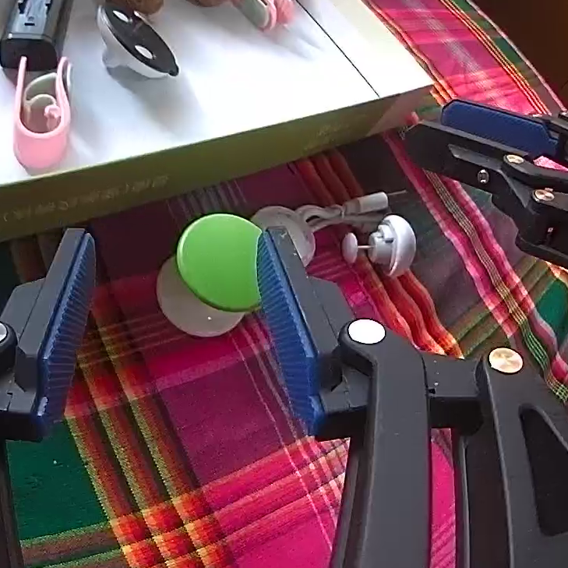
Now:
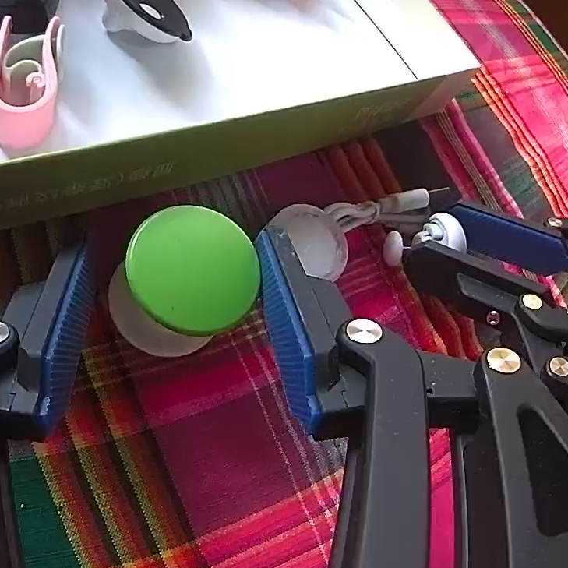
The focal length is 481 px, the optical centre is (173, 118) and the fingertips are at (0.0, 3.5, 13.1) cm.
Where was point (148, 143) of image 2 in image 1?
[145, 160]
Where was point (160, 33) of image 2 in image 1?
[152, 71]
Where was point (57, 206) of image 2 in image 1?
[77, 213]
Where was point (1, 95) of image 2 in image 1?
[24, 124]
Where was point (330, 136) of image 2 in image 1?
[300, 150]
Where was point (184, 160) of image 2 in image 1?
[176, 173]
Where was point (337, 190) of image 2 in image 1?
[307, 195]
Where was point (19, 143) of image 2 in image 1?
[40, 163]
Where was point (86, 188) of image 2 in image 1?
[99, 197]
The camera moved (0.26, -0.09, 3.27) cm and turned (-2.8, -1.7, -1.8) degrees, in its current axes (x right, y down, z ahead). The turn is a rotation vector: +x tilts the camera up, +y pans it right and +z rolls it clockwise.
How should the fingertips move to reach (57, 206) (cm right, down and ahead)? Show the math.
Match in image 1: (77, 213)
Lens distortion: small
With the camera's turn undone = (77, 213) rotated by (2.8, 1.7, 1.8) degrees = (90, 186)
Disparity in x = 90 - 57 = 33 px
Pixels from centre = 90 - 173 = -83 px
Depth = (focal length · move right - pixels from centre · move ahead) / disparity = (481 · 0.26 - (-83) · 3.27) / 33 = (125.06 - (-271.41)) / 33 = 396.47 / 33 = 12.0 cm
Right of the camera = (x - centre x) · depth / focal length = (57 - 173) · 12.0 / 481 = -2.9 cm
Down from the camera = (y - centre y) · depth / focal length = (206 - 118) · 12.0 / 481 = 2.2 cm
From the fingertips = (right, down, depth) - fingertips = (-2.9, 2.2, 12.0) - (0.0, 3.5, 13.1) = (-2.9, -1.3, -1.1) cm
Is that point where the fingertips would close? maybe
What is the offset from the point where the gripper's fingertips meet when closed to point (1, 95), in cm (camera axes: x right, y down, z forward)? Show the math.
Match in image 1: (24, 124)
Lens distortion: small
With the camera's turn undone = (24, 124) rotated by (2.8, 1.7, 1.8) degrees = (40, 96)
Disparity in x = 40 - 1 = 39 px
Pixels from centre = 40 - 173 = -133 px
Depth = (focal length · move right - pixels from centre · move ahead) / disparity = (481 · 0.26 - (-133) · 3.27) / 39 = (125.06 - (-434.91)) / 39 = 559.97 / 39 = 14.4 cm
Right of the camera ≈ -5.4 cm
Down from the camera ≈ -0.7 cm
From the fingertips = (right, down, depth) - fingertips = (-5.4, -0.7, 14.4) - (0.0, 3.5, 13.1) = (-5.4, -4.2, 1.3) cm
Is that point where the fingertips would close? no
